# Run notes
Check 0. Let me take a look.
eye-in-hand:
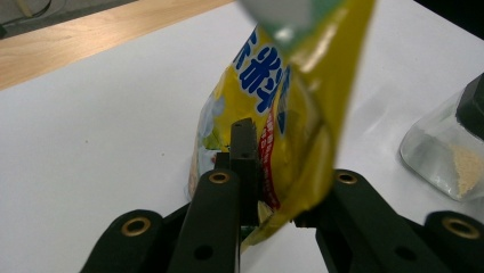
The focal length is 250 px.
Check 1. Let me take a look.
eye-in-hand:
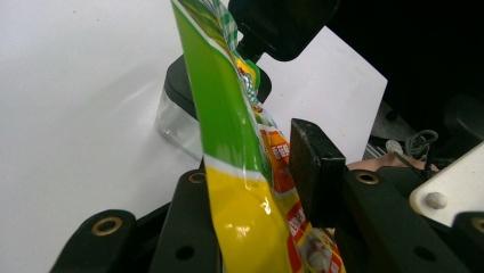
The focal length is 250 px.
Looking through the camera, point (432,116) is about 1.16 metres away.
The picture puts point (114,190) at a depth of 0.21 metres.
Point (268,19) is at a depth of 0.20 metres.
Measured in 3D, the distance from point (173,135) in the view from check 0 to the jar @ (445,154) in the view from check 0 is 0.23 metres.
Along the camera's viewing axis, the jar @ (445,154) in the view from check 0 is 0.21 metres out.
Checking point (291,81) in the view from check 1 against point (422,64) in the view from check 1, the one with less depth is point (291,81) in the view from check 1.
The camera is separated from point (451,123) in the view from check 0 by 0.19 metres.
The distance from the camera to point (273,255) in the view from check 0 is 0.18 metres.
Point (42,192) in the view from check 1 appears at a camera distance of 0.19 metres.
